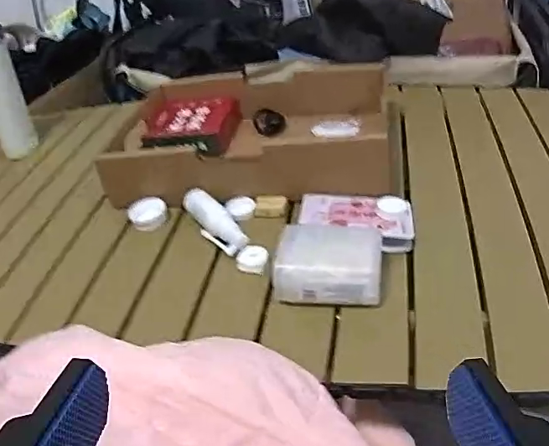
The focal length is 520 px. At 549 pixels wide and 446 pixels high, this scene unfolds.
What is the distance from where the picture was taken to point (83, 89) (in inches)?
41.34

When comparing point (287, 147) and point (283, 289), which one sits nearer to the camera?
point (283, 289)

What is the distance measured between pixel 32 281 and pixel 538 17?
2.701 feet

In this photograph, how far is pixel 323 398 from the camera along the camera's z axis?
0.279 metres

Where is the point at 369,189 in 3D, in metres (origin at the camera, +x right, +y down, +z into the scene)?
(0.093, -0.033, 0.501)

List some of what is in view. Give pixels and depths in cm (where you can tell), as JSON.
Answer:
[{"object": "slatted wooden table", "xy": [539, 210], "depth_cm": 45.9}, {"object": "red box", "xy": [193, 120], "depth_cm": 64.5}, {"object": "shallow cardboard tray", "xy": [246, 164], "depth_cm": 50.6}, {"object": "clear plastic box", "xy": [329, 267]}, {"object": "white bottle", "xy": [4, 101], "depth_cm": 68.9}, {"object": "white tube", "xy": [214, 220], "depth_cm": 48.2}]

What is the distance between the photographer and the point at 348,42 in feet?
2.478

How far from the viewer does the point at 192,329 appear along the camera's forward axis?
403 mm

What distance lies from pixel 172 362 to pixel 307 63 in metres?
0.645

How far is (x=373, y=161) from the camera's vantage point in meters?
0.483

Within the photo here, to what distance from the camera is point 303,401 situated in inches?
10.73

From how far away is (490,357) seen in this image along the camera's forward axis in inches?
13.35

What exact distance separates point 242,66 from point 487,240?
546 millimetres

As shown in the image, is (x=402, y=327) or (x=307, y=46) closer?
(x=402, y=327)

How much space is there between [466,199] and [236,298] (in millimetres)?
251

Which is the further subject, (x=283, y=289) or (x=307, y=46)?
(x=307, y=46)

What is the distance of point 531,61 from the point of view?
715mm

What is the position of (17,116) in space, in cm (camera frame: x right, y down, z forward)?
(-39.6, -16.5, 71.2)
